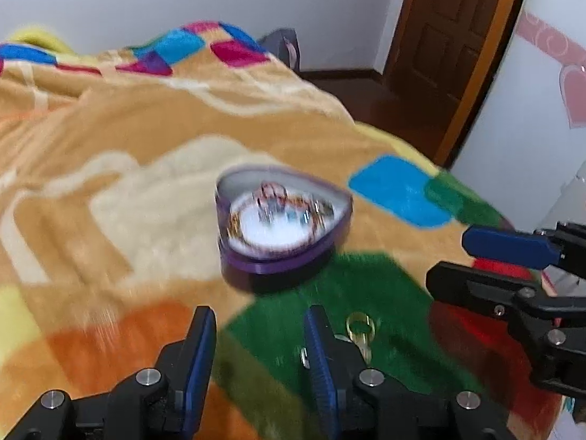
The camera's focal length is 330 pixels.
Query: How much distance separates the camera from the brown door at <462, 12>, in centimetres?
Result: 123.8 centimetres.
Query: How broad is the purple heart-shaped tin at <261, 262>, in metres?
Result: 0.089 metres.
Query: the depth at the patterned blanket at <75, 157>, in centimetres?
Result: 26.8 centimetres.
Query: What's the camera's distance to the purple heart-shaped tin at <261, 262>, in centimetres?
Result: 18.9 centimetres.
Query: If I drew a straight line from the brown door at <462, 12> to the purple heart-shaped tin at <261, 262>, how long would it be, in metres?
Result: 1.974 metres.
